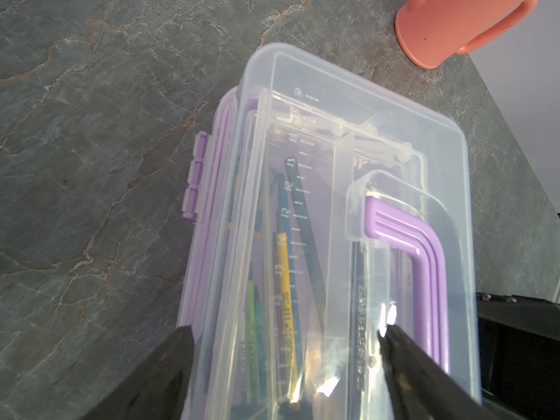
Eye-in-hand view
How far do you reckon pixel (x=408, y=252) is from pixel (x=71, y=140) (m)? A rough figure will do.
roughly 0.23 m
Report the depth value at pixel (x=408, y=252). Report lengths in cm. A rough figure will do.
roughly 11 cm
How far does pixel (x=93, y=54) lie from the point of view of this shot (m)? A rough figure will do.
roughly 0.19 m
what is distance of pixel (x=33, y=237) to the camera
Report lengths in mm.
roughly 160 mm
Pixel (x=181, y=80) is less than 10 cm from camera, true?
no
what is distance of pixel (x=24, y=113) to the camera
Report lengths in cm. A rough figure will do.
roughly 17 cm
